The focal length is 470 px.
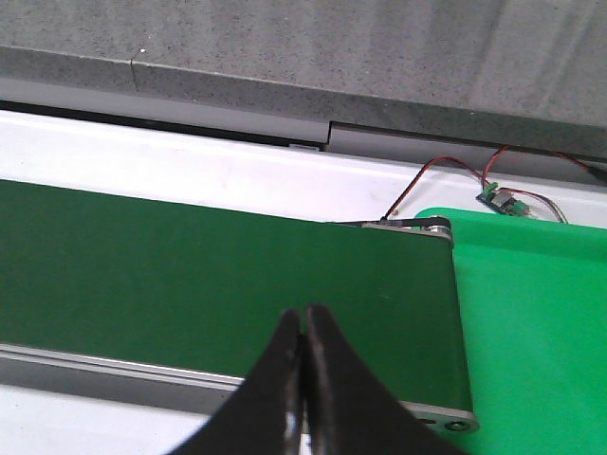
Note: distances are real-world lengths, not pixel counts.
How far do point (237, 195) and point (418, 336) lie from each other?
0.854 feet

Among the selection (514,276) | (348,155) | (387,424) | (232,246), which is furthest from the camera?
(348,155)

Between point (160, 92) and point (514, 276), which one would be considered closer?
point (514, 276)

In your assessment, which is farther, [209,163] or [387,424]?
[209,163]

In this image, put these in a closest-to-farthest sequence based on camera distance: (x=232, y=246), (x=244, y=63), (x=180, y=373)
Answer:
(x=180, y=373) → (x=232, y=246) → (x=244, y=63)

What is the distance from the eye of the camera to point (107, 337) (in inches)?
12.39

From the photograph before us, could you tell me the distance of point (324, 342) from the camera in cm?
9.2

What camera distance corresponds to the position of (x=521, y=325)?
1.375 ft

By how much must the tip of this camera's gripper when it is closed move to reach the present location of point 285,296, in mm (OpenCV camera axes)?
(-14, 28, 232)

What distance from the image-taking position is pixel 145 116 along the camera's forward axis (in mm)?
577

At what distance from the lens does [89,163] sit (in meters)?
0.53

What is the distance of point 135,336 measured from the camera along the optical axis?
317 mm

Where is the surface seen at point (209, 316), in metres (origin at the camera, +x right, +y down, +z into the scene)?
(-0.065, 0.071, 0.332)

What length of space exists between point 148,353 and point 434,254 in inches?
9.13

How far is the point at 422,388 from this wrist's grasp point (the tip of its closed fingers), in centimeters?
22.0

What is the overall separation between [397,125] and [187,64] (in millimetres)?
243

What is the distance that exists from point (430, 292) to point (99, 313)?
0.793 ft

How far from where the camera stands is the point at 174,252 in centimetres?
36.7

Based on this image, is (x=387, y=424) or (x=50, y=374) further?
(x=50, y=374)

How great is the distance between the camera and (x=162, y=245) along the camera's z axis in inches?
14.59

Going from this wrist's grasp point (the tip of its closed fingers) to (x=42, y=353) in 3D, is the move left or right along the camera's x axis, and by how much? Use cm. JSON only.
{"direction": "left", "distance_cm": 17.1}

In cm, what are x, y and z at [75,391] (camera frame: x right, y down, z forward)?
(-16.4, 12.7, 34.3)

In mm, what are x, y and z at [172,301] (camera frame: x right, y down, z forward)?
(-92, 61, 337)

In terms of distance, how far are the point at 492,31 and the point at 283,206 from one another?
391 mm

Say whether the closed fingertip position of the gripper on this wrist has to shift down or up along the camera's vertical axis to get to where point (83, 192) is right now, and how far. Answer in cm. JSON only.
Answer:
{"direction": "up", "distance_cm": 5.2}

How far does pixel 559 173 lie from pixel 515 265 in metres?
0.17

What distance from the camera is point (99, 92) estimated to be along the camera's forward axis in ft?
1.83
